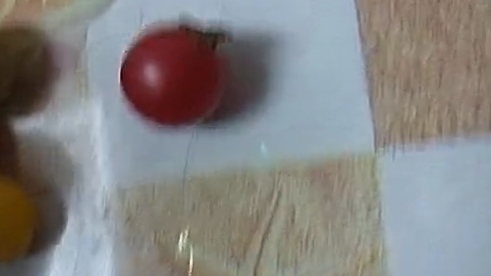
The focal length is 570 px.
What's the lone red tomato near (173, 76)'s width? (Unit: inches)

approximately 0.9 in

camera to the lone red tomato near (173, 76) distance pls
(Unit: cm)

approximately 11.1 cm

